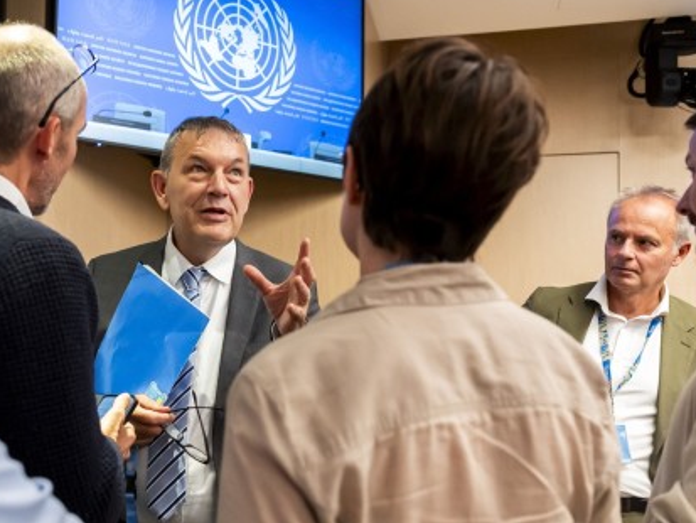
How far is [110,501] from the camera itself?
4.08ft

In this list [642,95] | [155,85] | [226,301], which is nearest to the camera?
[226,301]

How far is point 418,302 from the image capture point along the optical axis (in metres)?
1.02

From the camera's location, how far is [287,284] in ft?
6.66

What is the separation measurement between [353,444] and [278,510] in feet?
0.34

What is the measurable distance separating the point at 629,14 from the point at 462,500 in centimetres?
440

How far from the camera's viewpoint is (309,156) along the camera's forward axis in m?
3.90

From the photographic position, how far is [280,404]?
0.93 m

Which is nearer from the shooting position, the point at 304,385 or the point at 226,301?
the point at 304,385

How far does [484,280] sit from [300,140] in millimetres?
2877

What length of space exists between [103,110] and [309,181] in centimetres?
137

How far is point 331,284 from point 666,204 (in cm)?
186

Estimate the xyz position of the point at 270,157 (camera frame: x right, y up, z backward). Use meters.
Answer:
(-0.33, 0.44, -3.72)

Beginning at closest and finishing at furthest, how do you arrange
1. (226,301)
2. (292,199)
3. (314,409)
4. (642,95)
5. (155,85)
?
(314,409) < (226,301) < (155,85) < (292,199) < (642,95)

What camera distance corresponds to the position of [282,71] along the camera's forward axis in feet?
12.4

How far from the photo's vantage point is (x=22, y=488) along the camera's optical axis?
2.11ft

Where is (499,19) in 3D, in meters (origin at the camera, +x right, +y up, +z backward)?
(0.81, 1.30, -4.81)

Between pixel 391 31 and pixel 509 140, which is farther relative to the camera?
pixel 391 31

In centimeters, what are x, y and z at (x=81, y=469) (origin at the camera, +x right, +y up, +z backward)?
(-37, -29, -118)

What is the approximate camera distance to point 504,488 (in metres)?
1.02

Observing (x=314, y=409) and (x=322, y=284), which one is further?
(x=322, y=284)

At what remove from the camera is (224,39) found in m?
3.56

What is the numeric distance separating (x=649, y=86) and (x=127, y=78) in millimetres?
2991
